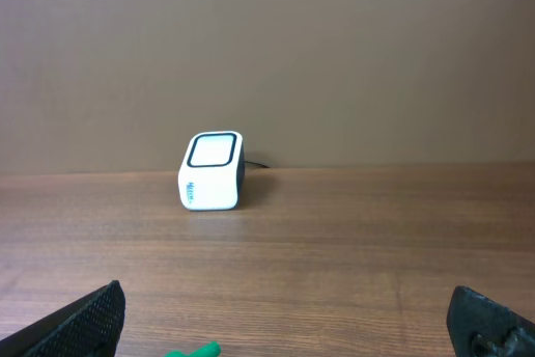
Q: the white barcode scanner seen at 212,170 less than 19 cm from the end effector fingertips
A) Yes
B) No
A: B
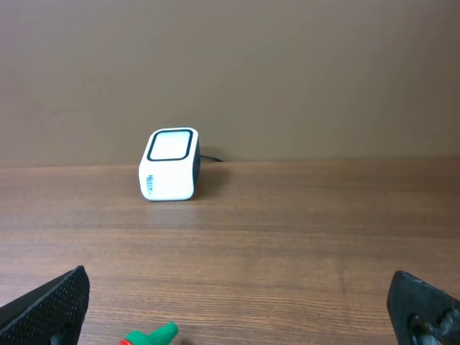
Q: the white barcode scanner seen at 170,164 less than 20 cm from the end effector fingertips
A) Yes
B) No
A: B
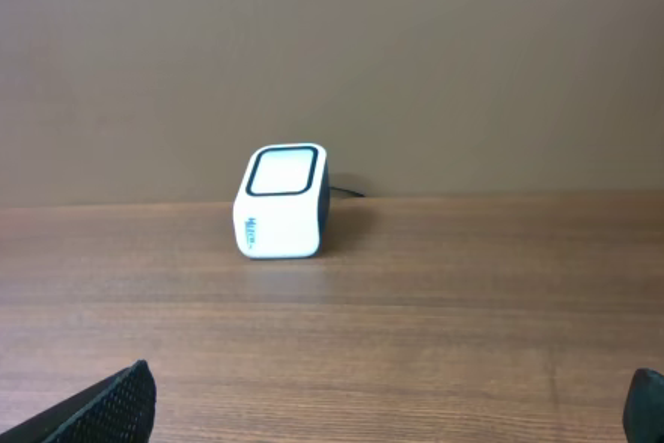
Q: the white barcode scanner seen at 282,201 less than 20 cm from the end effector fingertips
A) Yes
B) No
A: B
